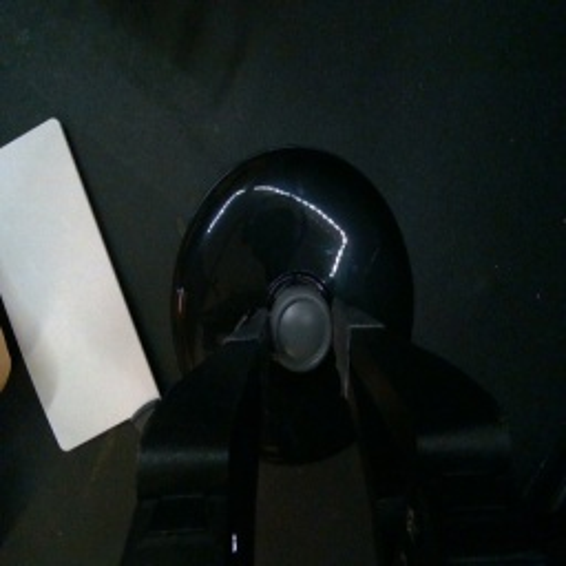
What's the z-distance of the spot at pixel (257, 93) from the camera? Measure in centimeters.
That's 15.4 centimetres.

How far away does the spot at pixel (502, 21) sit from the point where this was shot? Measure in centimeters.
Approximately 15.9 centimetres.

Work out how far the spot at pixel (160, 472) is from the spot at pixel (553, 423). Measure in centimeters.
20.5 centimetres or so.

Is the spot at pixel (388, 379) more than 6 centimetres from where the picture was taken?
yes

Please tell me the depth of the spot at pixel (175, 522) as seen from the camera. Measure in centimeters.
Roughly 6.8 centimetres from the viewpoint.

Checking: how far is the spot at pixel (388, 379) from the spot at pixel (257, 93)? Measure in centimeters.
It's about 11.3 centimetres.

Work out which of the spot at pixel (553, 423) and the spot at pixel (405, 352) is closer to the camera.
The spot at pixel (405, 352) is closer to the camera.

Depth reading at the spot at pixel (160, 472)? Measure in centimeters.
Close to 7.0 centimetres.

